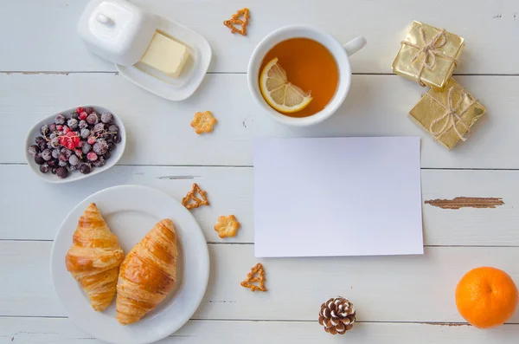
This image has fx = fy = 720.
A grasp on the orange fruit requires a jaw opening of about 7 centimetres.
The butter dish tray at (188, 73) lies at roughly 87 centimetres from the camera.
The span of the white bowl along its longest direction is 12 centimetres.
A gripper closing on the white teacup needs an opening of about 11 centimetres.
